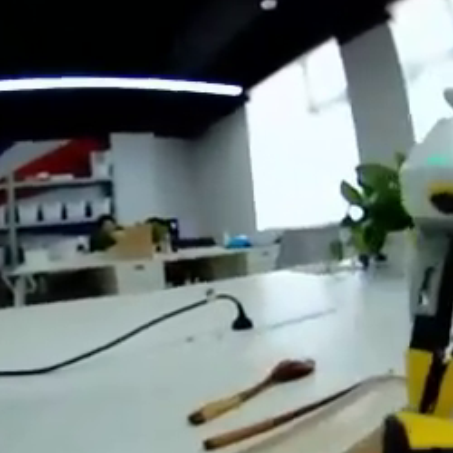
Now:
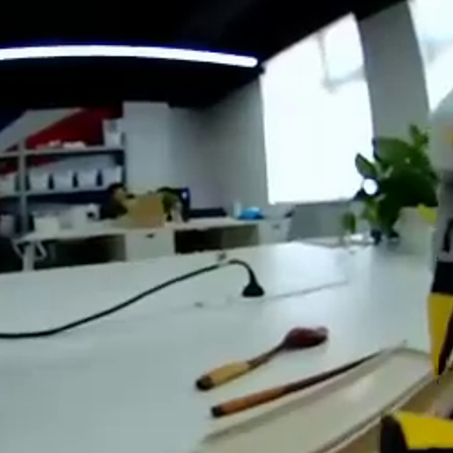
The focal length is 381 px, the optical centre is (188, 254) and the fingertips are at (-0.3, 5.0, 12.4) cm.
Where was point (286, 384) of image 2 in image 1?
[276, 416]
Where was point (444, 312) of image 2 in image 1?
[422, 365]
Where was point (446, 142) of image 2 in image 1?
[422, 198]
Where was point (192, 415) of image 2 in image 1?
[185, 448]
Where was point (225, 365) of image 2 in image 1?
[217, 399]
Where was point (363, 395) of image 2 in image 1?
[350, 423]
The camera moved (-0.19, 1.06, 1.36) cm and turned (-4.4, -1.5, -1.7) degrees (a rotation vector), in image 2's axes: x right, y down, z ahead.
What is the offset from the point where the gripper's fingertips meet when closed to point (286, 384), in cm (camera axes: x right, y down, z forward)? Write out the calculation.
Match in image 1: (276, 416)
Lens distortion: too large to triangulate
Depth ≈ 28.7 cm
Right of the camera ≈ 7.9 cm
Down from the camera ≈ 10.5 cm
Offset = (right, down, depth) - fingertips = (7.9, 10.5, 28.7) - (-0.3, 5.0, 12.4) = (8.2, 5.5, 16.3) cm
Between the fingers? no
